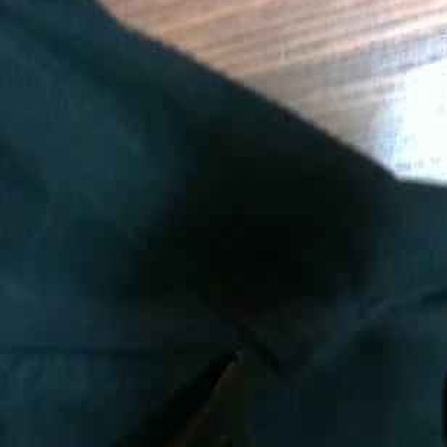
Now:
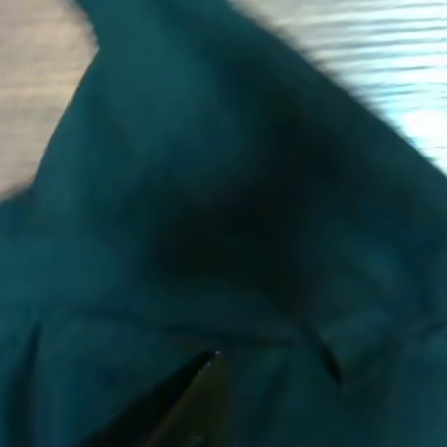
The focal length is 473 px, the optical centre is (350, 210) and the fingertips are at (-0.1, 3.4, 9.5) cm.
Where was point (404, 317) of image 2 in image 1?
[338, 300]
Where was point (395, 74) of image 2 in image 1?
[292, 55]
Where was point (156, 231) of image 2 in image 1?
[85, 263]
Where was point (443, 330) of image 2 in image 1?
[379, 304]
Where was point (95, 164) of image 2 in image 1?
[10, 212]
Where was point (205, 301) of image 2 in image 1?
[149, 322]
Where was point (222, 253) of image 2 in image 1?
[157, 272]
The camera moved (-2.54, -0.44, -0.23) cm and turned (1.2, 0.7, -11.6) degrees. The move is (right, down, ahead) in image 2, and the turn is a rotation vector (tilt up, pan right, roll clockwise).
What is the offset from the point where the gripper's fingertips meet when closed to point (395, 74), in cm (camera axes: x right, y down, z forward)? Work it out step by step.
In image 1: (292, 55)
Lens distortion: small
Without the rotation = (292, 55) rotated by (-1.2, -0.7, 11.6) degrees = (318, 57)
Disparity in x = 318 - 395 = -77 px
Pixels from centre = 318 - 350 = -32 px
Depth = (focal length * move right - pixels from centre * move ahead) / disparity = (473 * (-2.54) - (-32) * (-0.23)) / (-77) = (-1201.42 - 7.36) / (-77) = -1208.78 / (-77) = 15.7 cm
Right of the camera = (x - centre x) * depth / focal length = (395 - 350) * 15.7 / 473 = 1.5 cm
Down from the camera = (y - centre y) * depth / focal length = (74 - 210) * 15.7 / 473 = -4.5 cm
Offset = (right, down, depth) - fingertips = (1.5, -4.5, 15.7) - (-0.1, 3.4, 9.5) = (1.6, -7.9, 6.2) cm
Would closing now pinch that exact spot? no
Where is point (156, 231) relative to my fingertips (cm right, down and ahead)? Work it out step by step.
In image 1: (85, 263)
Lens distortion: small
Without the rotation = (85, 263) rotated by (-1.2, -0.7, 11.6) degrees = (71, 218)
Disparity in x = 71 - 156 = -85 px
Pixels from centre = 71 - 350 = -279 px
Depth = (focal length * move right - pixels from centre * move ahead) / disparity = (473 * (-2.54) - (-279) * (-0.23)) / (-85) = (-1201.42 - 64.17) / (-85) = -1265.59 / (-85) = 14.9 cm
Right of the camera = (x - centre x) * depth / focal length = (156 - 350) * 14.9 / 473 = -6.1 cm
Down from the camera = (y - centre y) * depth / focal length = (231 - 210) * 14.9 / 473 = 0.7 cm
Offset = (right, down, depth) - fingertips = (-6.1, 0.7, 14.9) - (-0.1, 3.4, 9.5) = (-6.0, -2.7, 5.4) cm
Would closing now pinch that exact spot? no
